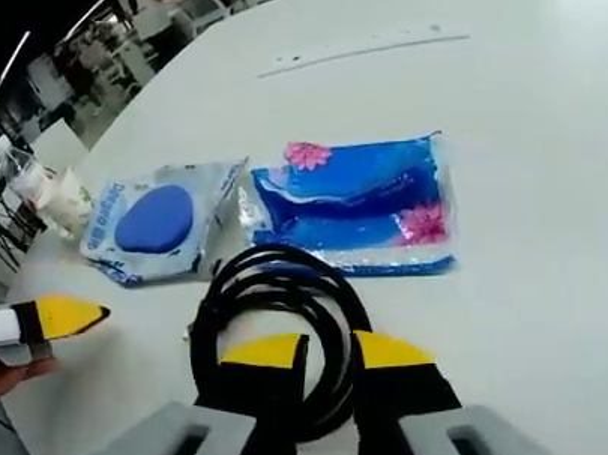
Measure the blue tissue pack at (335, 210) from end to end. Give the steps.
Actual span ≈ 13.4 cm
Opposite edges: (242, 216), (450, 203)
Span in pixels = √((450 − 242)² + (216 − 203)²) = 208 px
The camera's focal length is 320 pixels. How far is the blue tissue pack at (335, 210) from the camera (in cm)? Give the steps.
Depth = focal length × actual span ÷ span in pixels = 320 × 13.4 ÷ 208 = 20.6 cm
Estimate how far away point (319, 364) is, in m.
0.15
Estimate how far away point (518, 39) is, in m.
0.29
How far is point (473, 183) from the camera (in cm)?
19.3
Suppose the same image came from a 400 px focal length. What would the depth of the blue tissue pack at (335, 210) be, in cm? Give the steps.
Depth = focal length × actual span ÷ span in pixels = 400 × 13.4 ÷ 208 = 25.8 cm
